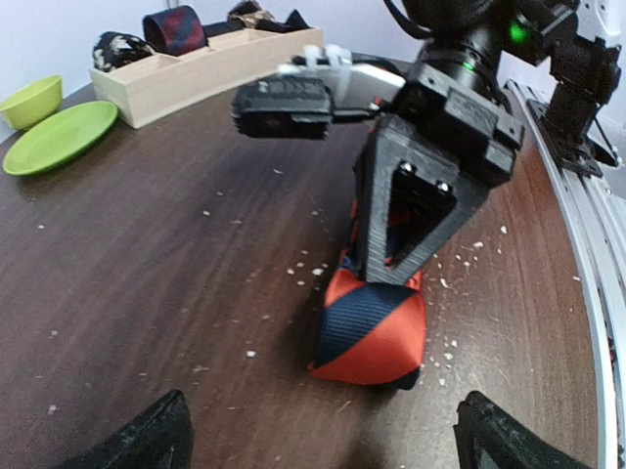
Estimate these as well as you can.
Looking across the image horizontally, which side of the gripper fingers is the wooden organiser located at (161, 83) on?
left

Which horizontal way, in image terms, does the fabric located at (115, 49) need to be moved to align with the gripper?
right

